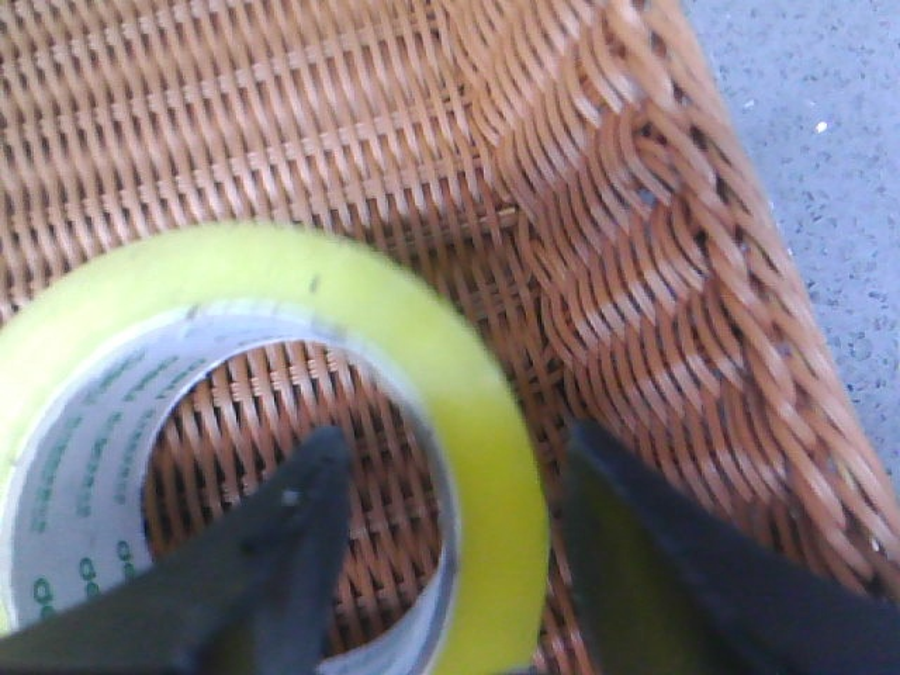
For this frame, decide whether the end effector is aligned with the brown wicker basket @ [539, 153] to within 4 centimeters. Write 1 for yes and 0 for no. Answer: 0
hmm, the yellow tape roll @ [104, 352]... left of my hand or right? Answer: Easy: left.
In the wrist-mounted camera's frame, is an up or a down shift needed to point at the yellow tape roll @ [104, 352]? Answer: Up, as the camera sees it.
What depth does the camera see the brown wicker basket @ [539, 153] at (centimeters)? Answer: About 17.5 centimeters from the camera.
